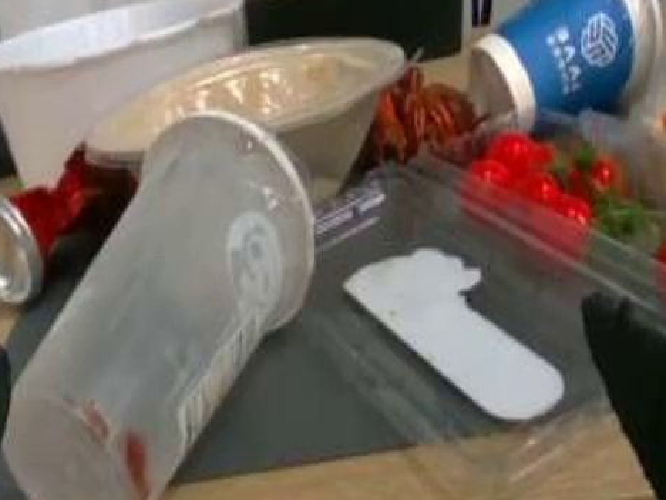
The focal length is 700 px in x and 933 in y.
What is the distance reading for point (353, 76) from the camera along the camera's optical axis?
46.4cm

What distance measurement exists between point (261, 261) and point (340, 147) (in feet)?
0.51

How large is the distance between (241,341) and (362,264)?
0.376 ft

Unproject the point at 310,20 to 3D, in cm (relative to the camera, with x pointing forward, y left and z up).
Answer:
(70.3, 2.3, 17.1)

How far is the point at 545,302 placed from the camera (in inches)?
12.24

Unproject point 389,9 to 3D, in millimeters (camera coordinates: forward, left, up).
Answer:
(716, -55, 180)

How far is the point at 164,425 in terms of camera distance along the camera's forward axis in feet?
0.72

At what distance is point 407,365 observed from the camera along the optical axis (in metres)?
0.29

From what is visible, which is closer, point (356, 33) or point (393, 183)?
point (393, 183)

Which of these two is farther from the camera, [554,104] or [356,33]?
[356,33]

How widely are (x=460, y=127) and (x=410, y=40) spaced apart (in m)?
0.27

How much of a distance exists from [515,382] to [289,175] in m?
0.11

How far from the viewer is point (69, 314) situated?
9.09 inches

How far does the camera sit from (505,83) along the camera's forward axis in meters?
0.48

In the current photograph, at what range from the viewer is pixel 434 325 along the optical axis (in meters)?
0.31

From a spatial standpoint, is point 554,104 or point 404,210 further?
point 554,104

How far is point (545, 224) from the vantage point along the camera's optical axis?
33.0 cm
